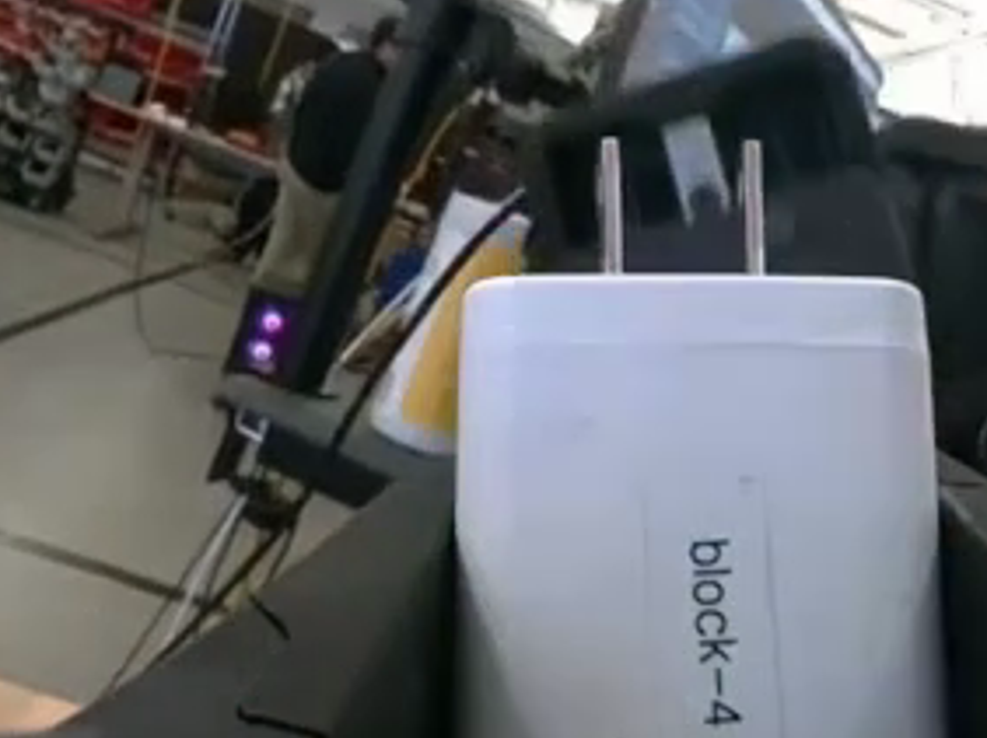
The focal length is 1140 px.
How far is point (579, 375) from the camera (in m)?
0.089
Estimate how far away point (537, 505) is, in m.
0.087
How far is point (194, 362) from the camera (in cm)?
432.7
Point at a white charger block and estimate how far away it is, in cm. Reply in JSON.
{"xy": [698, 725], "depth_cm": 8.4}
